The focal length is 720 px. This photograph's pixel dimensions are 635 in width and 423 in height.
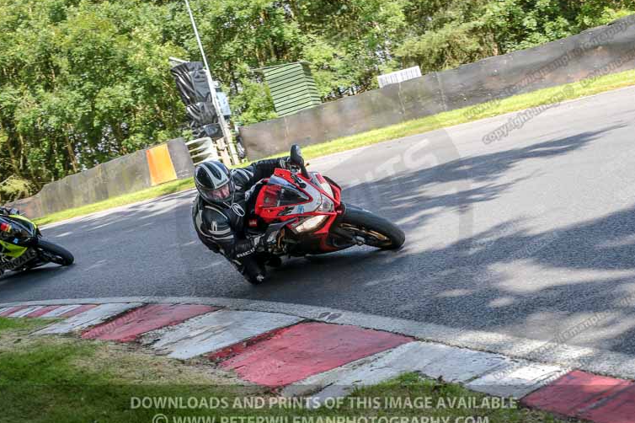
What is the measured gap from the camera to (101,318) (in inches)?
319

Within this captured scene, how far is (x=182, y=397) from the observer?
4.64 meters

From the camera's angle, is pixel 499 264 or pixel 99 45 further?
pixel 99 45

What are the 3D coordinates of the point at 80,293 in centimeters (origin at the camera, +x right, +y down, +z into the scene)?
(-328, 114, 1005)

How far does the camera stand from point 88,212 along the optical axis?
72.4 feet

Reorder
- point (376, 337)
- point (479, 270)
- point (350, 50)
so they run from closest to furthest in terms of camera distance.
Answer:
point (376, 337) → point (479, 270) → point (350, 50)

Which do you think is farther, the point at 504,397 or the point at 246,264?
the point at 246,264

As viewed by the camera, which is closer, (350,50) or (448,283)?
(448,283)

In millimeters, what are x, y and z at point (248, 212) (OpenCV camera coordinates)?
(-713, 13, 7523)

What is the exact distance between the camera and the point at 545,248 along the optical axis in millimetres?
6387

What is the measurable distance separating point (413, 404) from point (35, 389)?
9.93ft

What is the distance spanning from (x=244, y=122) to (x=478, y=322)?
1180 inches

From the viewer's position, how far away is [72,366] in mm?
5970

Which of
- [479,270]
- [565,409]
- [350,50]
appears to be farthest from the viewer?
[350,50]

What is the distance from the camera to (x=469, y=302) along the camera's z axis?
564cm

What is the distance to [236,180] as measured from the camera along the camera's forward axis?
7790mm

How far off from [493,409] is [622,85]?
45.1 feet

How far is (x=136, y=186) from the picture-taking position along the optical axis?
24.3m

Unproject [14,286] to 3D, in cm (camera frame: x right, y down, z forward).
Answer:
(-491, 121, 1178)

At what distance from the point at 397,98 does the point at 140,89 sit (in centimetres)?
1774

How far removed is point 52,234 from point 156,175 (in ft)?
19.2

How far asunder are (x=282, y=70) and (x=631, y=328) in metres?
26.8

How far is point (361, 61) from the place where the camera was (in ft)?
110
